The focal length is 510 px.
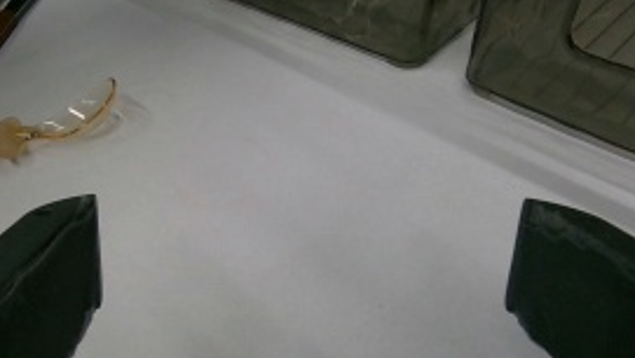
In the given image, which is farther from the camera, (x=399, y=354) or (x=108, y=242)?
(x=108, y=242)

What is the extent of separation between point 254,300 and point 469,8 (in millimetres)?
172

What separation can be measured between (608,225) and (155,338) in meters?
0.123

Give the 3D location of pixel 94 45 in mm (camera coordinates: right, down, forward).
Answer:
(-125, -75, 272)

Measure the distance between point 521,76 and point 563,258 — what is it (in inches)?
5.17

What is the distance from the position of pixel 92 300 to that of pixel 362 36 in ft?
0.623

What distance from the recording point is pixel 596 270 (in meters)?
0.081

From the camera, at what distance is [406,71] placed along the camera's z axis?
23.5cm

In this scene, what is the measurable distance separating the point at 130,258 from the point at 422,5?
0.154m

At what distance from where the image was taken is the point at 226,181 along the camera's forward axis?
195 mm

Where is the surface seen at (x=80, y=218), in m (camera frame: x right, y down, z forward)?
(-0.038, 0.006, 0.078)

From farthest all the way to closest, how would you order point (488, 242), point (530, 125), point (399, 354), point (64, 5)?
point (64, 5)
point (530, 125)
point (488, 242)
point (399, 354)

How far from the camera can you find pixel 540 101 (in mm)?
204

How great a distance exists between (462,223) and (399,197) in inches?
0.90

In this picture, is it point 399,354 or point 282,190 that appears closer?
point 399,354

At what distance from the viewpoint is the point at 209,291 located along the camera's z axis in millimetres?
162

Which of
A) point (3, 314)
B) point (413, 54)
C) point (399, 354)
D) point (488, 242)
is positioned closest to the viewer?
point (3, 314)

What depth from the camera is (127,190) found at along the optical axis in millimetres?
195

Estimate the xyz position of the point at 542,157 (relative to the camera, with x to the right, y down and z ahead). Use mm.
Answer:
(80, -8, 196)

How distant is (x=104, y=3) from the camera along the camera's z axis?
0.306m

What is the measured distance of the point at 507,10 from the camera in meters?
0.192

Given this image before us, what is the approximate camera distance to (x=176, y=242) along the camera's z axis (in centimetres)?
17.7

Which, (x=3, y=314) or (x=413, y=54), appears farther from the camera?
(x=413, y=54)
